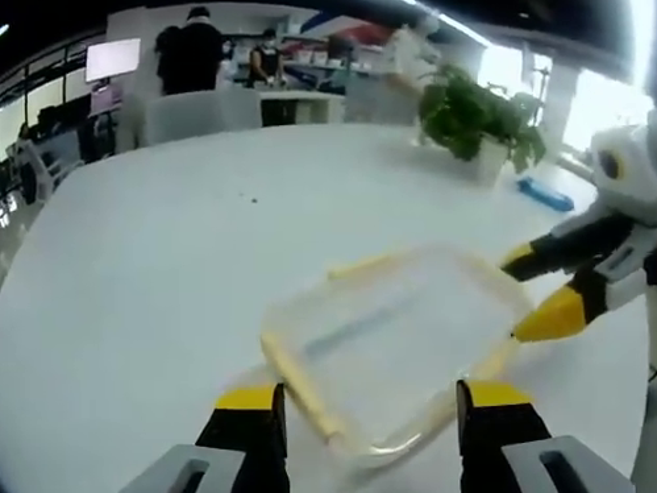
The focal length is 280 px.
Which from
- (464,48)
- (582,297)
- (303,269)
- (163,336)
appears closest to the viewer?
(582,297)

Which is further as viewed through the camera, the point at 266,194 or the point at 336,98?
the point at 336,98

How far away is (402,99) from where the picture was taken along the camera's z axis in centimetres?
126.4

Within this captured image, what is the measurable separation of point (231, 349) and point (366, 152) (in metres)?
0.65

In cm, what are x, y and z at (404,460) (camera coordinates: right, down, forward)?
(4.3, 13.8, 13.6)

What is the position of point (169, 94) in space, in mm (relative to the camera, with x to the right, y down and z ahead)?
(-1138, -1028, 1481)

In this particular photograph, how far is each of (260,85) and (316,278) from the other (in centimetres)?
343.8

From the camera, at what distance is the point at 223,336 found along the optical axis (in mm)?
217

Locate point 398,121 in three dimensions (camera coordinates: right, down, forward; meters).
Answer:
(0.353, -0.670, 1.356)

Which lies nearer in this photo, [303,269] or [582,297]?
[582,297]

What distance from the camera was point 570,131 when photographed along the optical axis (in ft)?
9.30

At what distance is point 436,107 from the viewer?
0.57 meters

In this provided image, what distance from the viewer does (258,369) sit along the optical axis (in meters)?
0.19

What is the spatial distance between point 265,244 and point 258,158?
36.7 cm

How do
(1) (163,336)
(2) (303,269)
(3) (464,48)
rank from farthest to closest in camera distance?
(3) (464,48)
(2) (303,269)
(1) (163,336)

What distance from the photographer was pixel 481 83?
532 mm

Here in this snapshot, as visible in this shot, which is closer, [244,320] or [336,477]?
[336,477]

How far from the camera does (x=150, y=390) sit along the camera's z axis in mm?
164

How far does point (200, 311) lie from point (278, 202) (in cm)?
23.5

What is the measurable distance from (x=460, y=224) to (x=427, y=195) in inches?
4.26

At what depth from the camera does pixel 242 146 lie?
716 millimetres

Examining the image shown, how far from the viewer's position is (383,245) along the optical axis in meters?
0.34

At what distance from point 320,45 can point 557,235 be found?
429.5cm
